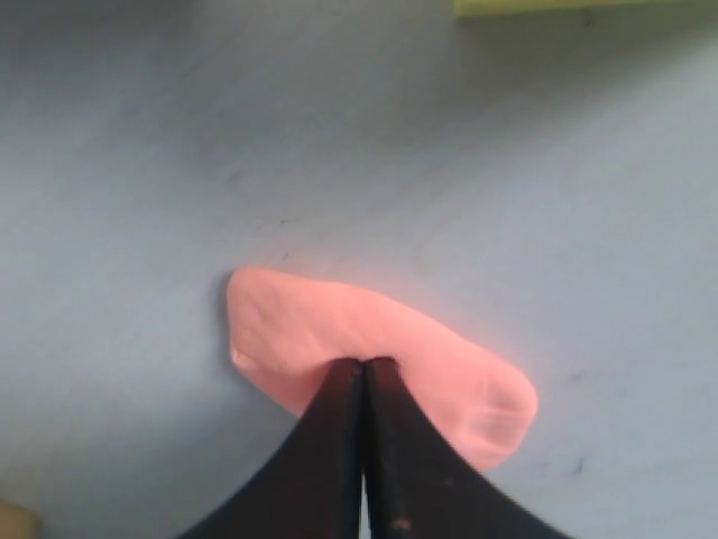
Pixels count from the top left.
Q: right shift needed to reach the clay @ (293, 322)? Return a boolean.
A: false
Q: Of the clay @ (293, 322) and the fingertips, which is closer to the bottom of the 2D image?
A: the fingertips
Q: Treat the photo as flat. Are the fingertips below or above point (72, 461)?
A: above
